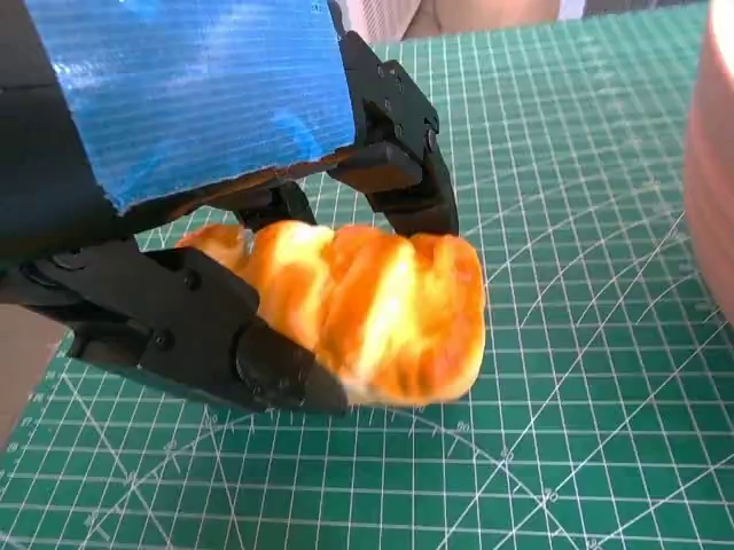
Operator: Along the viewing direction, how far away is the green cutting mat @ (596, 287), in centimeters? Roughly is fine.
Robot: 17 cm
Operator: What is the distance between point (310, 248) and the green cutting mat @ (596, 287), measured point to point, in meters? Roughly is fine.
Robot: 0.11 m
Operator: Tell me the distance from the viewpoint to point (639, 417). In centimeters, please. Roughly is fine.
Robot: 14 cm
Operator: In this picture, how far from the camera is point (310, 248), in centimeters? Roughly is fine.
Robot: 13 cm
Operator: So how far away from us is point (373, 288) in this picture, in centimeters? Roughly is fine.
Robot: 13 cm
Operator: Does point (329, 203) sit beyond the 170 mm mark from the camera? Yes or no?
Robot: Yes
